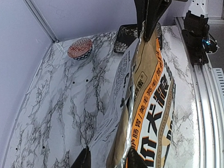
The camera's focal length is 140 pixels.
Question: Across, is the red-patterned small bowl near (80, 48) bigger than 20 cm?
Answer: No.

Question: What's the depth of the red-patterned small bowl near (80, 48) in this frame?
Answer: 63.1 cm.

